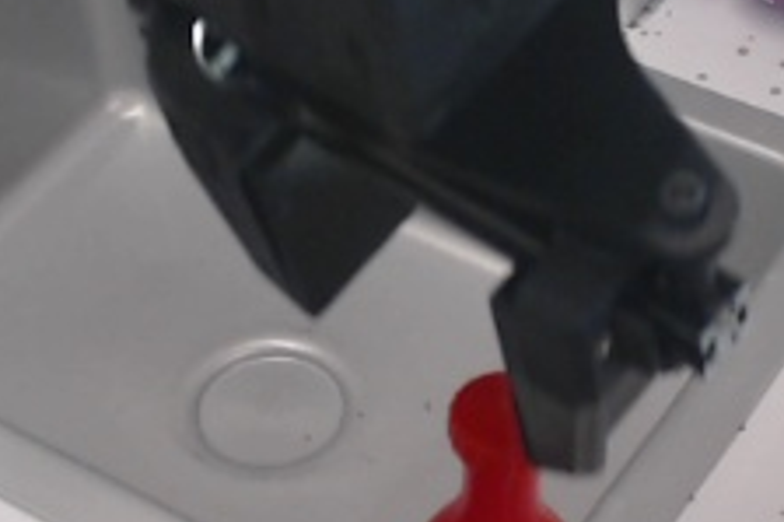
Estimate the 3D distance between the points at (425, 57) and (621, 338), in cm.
4.6
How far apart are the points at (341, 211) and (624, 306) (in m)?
0.077
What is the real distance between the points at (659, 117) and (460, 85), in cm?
2.4
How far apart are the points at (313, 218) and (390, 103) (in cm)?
7.5
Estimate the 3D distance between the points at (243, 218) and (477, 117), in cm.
6.4
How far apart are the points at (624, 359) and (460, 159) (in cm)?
3.6
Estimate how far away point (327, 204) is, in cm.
32.3
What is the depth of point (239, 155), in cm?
29.8
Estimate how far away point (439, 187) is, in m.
0.276
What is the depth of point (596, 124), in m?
0.255
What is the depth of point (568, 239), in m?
0.259
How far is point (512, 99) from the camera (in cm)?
25.9
